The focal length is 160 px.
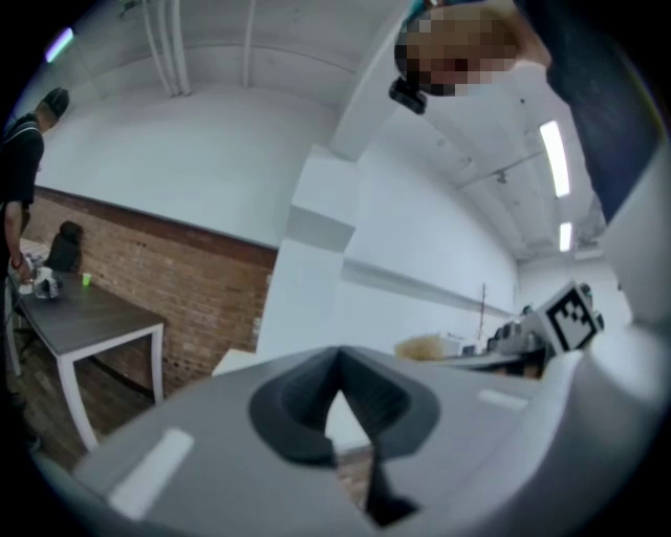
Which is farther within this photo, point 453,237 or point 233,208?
point 453,237

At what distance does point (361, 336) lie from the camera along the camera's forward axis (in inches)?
47.65

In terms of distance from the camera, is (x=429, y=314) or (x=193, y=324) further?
(x=429, y=314)

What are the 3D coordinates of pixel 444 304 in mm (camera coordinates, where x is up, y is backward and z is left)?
(-432, -1620, -1264)

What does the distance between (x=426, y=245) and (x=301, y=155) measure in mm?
1361

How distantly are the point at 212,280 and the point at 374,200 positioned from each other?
136.4cm

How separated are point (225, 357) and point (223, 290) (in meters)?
0.460

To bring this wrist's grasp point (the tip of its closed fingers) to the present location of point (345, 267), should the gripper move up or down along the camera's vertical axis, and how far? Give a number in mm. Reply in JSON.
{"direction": "up", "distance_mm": 52}

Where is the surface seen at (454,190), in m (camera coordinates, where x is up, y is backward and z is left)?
(1.151, -1.888, -1.757)

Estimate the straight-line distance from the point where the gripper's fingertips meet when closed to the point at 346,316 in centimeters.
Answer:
112.6

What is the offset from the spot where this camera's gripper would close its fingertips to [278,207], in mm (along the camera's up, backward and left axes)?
(453, -859, 385)

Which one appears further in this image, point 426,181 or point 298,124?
point 426,181

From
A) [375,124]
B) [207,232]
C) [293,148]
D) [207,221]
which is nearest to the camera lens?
[375,124]

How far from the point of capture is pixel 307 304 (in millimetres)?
911

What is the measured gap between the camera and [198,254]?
0.874 m

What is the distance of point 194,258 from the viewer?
2.825 ft

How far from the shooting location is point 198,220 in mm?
781

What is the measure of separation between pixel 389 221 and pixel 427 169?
1226 millimetres

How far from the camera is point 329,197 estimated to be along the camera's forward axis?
884 mm

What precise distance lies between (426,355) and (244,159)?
138.4 cm

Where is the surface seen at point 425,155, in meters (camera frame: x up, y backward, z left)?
(1.489, -1.677, -1.182)

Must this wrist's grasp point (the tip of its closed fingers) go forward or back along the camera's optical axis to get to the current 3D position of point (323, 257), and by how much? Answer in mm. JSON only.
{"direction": "forward", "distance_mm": 873}

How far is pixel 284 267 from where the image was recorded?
892 millimetres

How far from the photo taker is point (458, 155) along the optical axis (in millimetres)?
1468

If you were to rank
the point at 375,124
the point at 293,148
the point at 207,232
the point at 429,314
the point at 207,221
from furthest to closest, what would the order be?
1. the point at 429,314
2. the point at 293,148
3. the point at 207,232
4. the point at 207,221
5. the point at 375,124

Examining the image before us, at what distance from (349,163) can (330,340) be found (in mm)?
1285

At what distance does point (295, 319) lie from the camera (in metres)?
0.874
